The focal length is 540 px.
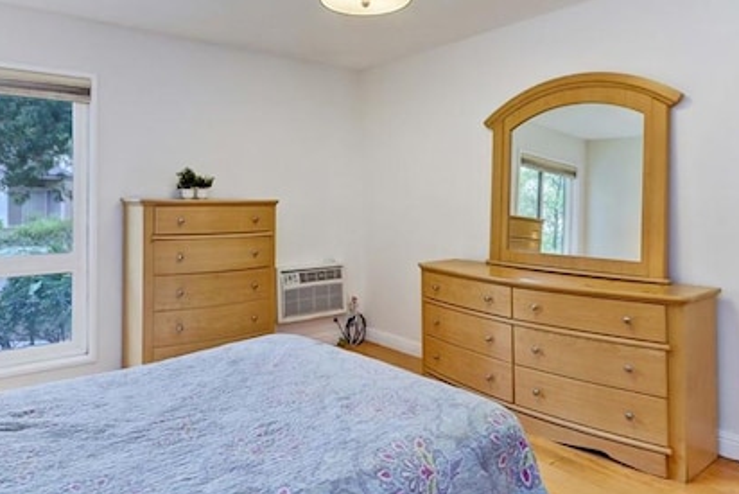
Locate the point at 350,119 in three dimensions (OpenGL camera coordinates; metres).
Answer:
(-0.17, 1.13, -4.70)

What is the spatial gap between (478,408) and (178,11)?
2790 millimetres

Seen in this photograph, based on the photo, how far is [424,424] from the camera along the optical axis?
1.58 m

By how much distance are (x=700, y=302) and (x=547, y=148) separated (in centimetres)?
124

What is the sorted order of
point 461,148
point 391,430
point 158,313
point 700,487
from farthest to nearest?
point 461,148, point 158,313, point 700,487, point 391,430

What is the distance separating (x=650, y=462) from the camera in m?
2.65

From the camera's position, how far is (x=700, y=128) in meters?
2.81

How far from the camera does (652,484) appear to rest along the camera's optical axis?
2577 millimetres

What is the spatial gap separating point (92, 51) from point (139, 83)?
1.12 feet

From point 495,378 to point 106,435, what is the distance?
2218mm

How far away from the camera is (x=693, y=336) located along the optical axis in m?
2.59

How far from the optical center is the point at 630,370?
267 centimetres

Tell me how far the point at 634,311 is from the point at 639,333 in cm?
10

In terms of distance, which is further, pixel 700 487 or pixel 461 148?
pixel 461 148

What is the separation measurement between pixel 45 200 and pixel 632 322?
3360 millimetres

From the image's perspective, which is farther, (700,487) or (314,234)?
(314,234)

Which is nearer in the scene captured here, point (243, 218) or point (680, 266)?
point (680, 266)

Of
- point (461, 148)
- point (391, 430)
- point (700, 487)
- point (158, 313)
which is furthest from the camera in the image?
point (461, 148)

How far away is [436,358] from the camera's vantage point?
3592 mm

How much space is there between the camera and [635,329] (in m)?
2.64

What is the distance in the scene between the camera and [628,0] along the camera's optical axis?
299 centimetres

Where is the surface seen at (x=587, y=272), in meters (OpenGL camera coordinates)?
(1.22, -0.13, -3.19)

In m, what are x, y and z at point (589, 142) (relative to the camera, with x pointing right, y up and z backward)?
(1.26, 0.62, -3.20)
